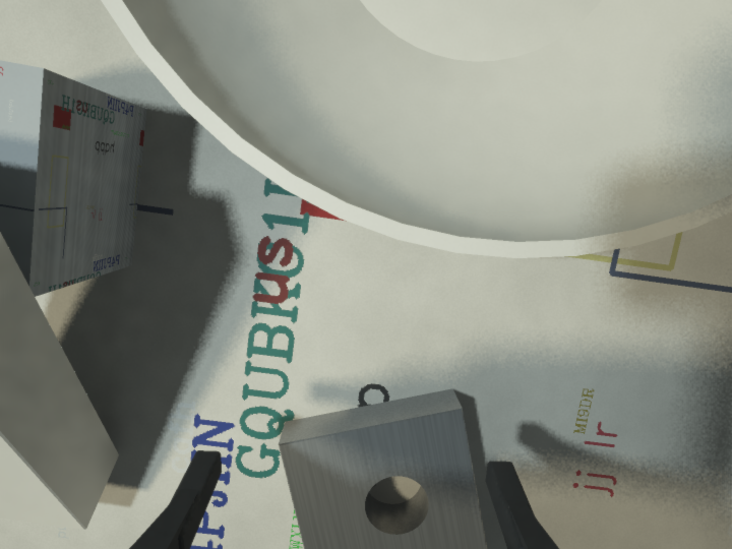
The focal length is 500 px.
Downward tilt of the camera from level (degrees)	81 degrees
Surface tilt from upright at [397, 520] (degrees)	0 degrees
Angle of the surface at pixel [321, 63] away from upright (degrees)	55 degrees
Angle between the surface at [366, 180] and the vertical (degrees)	34 degrees
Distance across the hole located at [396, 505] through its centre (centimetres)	2.6 centimeters
